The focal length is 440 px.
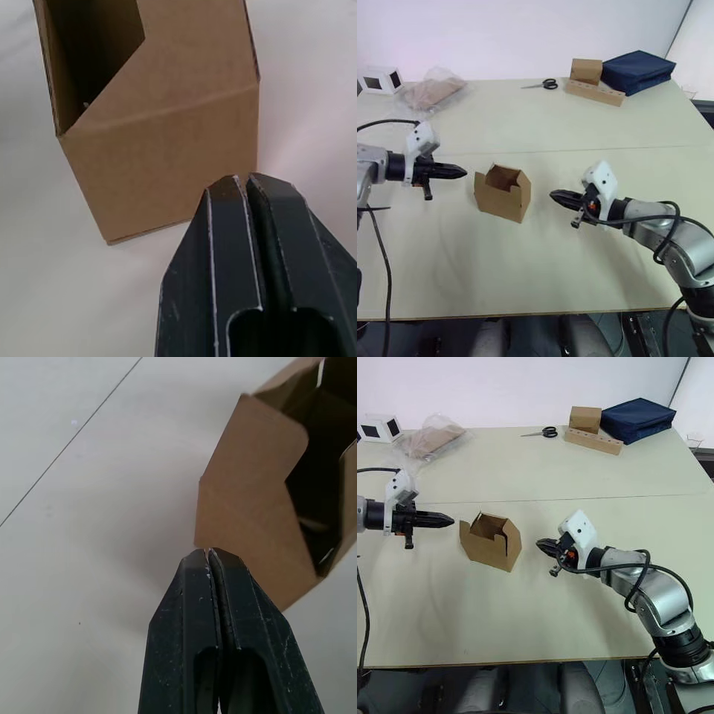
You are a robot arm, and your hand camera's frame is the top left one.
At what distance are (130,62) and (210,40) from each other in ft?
0.088

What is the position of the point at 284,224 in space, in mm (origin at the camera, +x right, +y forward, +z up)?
(17, 69, -7)

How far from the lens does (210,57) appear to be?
13.9 centimetres

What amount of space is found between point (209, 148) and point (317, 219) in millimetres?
82

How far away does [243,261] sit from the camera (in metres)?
0.063

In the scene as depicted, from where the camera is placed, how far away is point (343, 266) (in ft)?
0.212

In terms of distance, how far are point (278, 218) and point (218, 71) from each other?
0.081m

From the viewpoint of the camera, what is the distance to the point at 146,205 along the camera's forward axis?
16.4 cm

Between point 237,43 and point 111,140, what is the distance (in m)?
0.051

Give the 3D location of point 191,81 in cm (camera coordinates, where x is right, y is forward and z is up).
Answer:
(0.4, 13.9, 3.1)

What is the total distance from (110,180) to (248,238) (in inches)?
3.65

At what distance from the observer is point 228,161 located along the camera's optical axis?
0.155 m

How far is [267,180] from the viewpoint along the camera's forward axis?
0.084 m

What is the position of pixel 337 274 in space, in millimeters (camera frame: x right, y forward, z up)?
(24, 63, -14)

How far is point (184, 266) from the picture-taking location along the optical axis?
66mm

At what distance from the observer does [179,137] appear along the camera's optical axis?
0.483 ft

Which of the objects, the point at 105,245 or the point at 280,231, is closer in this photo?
the point at 280,231

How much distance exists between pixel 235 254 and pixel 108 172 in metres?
0.093

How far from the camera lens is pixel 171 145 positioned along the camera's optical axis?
0.149m
